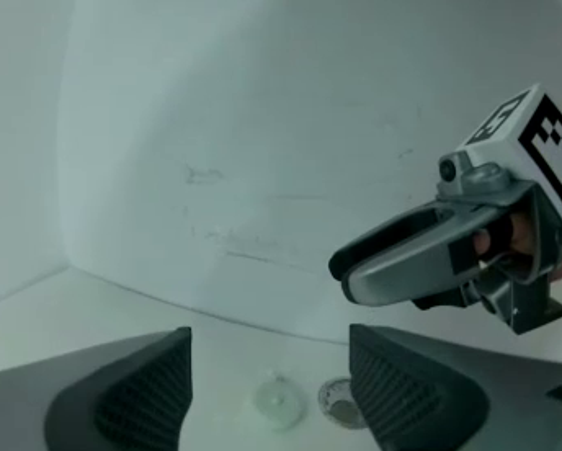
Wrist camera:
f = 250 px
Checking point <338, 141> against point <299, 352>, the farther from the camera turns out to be point <299, 352>.
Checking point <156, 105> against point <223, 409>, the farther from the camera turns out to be point <156, 105>.
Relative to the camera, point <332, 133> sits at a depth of 26 cm.
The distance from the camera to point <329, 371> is 28 cm.
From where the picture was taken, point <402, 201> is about 27 cm away.
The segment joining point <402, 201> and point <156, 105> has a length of 34 cm.
